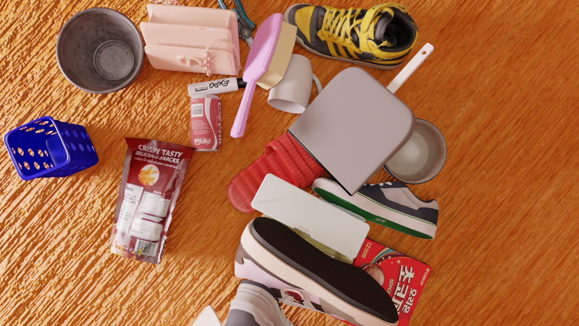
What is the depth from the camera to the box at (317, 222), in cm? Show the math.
Edge pixels: (258, 188), (363, 243)
Actual span across the line of sight ≈ 20.0 cm
Apparent span = sqrt((363 - 258)^2 + (243 - 188)^2) = 119 px
Focal length ≈ 420 px
Distance = focal length * actual span / apparent span = 420 * 20.0 / 119 = 70.6 cm
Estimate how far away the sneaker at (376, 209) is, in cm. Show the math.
Edge pixels: (313, 181), (437, 223)
Actual span across the line of sight ≈ 23.2 cm
Apparent span = sqrt((437 - 313)^2 + (223 - 181)^2) = 131 px
Distance = focal length * actual span / apparent span = 420 * 23.2 / 131 = 74.4 cm
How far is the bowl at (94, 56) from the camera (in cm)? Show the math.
Edge pixels: (56, 50), (144, 50)
Actual span across the line of sight ≈ 15.5 cm
Apparent span = 144 - 56 = 88 px
Distance = focal length * actual span / apparent span = 420 * 15.5 / 88 = 74.0 cm
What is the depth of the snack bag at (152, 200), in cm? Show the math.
Edge pixels: (160, 141), (136, 260)
Actual span across the line of sight ≈ 21.2 cm
Apparent span = sqrt((160 - 136)^2 + (260 - 141)^2) = 121 px
Distance = focal length * actual span / apparent span = 420 * 21.2 / 121 = 73.6 cm
